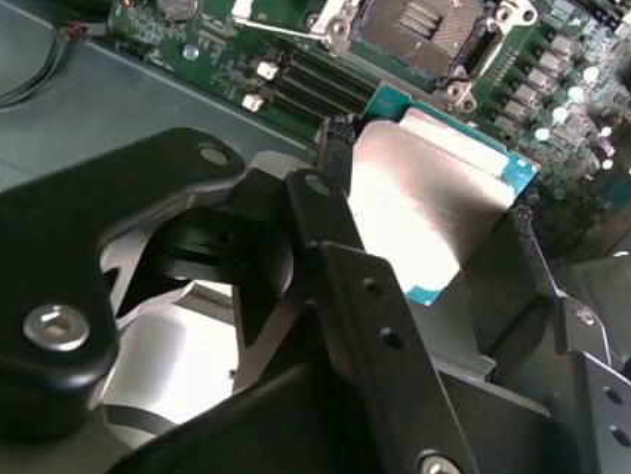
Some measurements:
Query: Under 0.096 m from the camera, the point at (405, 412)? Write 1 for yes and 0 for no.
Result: 1
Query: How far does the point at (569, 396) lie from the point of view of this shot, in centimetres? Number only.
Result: 8.9
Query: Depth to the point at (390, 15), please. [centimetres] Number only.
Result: 29.5
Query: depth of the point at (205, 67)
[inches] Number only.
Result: 12.8
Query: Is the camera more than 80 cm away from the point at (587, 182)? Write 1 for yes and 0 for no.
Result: 0
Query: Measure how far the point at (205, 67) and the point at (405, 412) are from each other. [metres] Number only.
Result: 0.290
